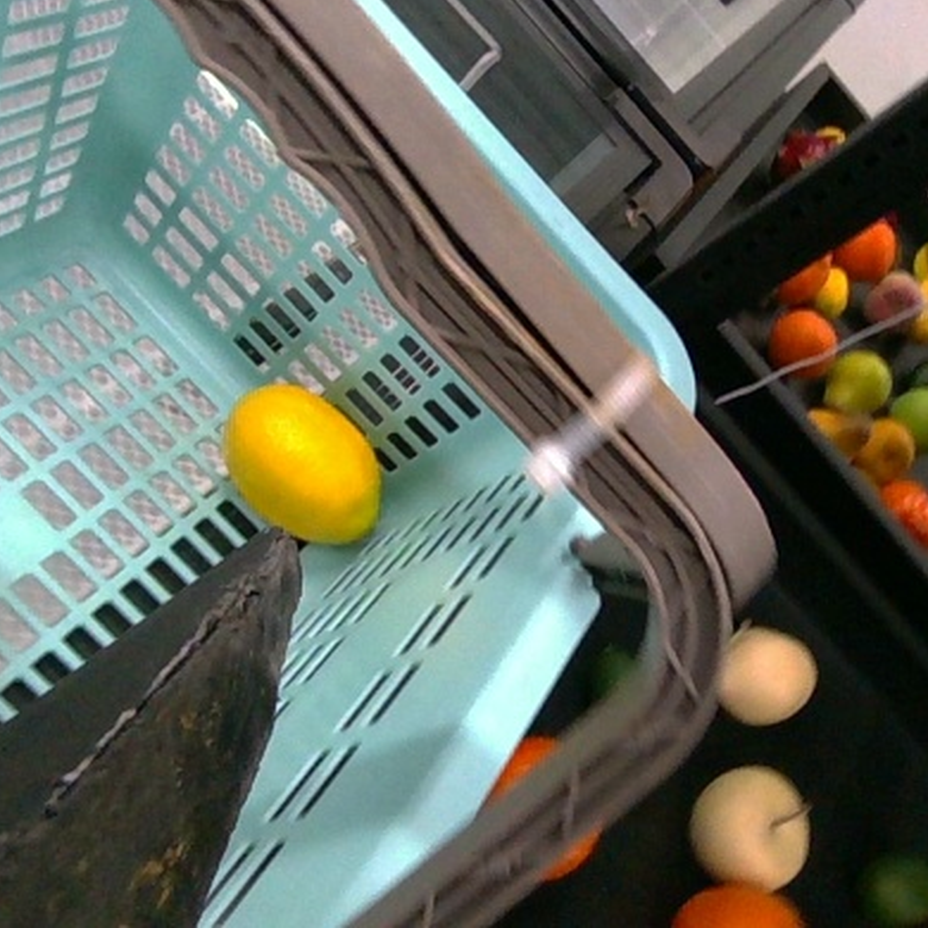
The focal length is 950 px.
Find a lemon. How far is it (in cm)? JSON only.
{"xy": [303, 462], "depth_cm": 41.2}
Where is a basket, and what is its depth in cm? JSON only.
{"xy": [44, 191], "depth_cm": 40.9}
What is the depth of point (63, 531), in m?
0.39
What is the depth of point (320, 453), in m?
0.42
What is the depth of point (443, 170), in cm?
16.4
